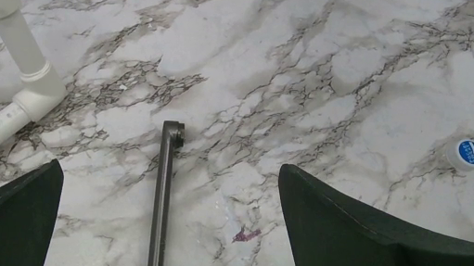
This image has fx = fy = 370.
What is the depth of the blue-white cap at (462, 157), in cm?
37.0
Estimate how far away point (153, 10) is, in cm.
43.9
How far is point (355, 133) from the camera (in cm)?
38.1
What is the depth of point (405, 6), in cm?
44.7
